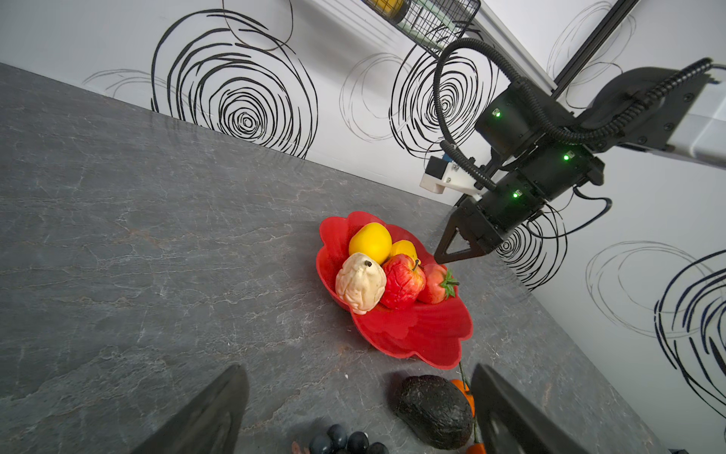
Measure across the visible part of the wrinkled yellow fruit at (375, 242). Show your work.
True span ≈ 6.0 cm
Edges: (353, 235), (391, 247)
Span in the image = √((391 − 353)² + (247 − 235)²) = 40 px
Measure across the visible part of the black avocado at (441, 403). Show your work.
True span ≈ 5.9 cm
Edges: (414, 432), (457, 388)
Span in the image = √((457 − 414)² + (432 − 388)²) = 62 px
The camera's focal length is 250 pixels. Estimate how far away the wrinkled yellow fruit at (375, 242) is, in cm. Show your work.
Distance = focal length × true span / span in the image = 250 × 6.0 / 40 = 37.5 cm
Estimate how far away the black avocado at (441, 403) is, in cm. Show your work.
Distance = focal length × true span / span in the image = 250 × 5.9 / 62 = 23.8 cm
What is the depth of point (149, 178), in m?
0.339
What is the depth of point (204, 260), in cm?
29.2
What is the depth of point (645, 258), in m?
0.575
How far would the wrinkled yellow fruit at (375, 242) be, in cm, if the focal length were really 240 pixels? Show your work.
Distance = focal length × true span / span in the image = 240 × 6.0 / 40 = 36.0 cm
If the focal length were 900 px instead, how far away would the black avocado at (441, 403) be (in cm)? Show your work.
Distance = focal length × true span / span in the image = 900 × 5.9 / 62 = 85.6 cm
